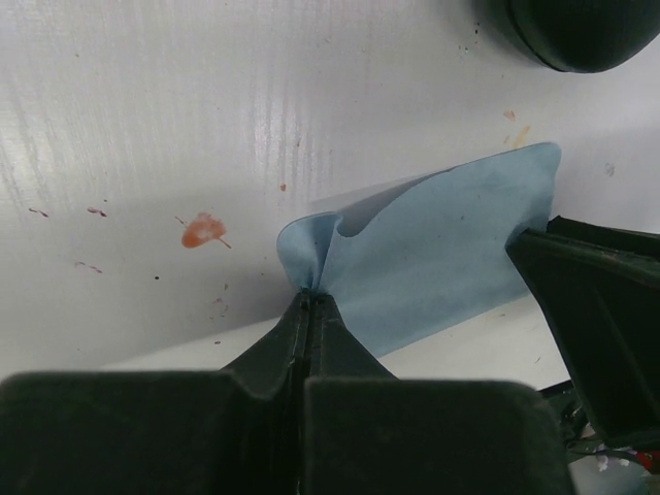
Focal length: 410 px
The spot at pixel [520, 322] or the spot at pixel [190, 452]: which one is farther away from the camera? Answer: the spot at pixel [520, 322]
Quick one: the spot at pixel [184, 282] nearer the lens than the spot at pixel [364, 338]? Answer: yes
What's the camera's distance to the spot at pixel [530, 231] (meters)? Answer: 0.168 metres
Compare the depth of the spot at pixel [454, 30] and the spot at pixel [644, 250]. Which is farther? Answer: the spot at pixel [644, 250]
